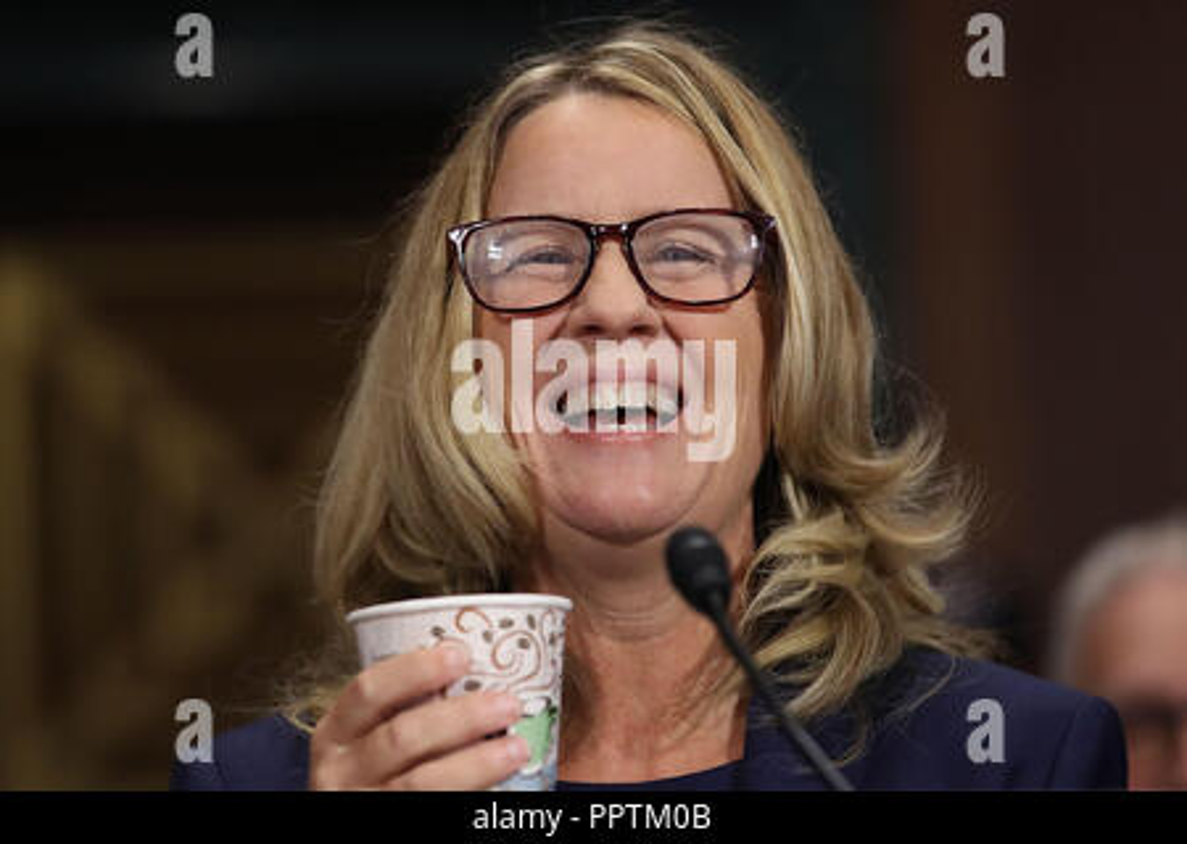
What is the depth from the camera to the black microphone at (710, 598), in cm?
319.4
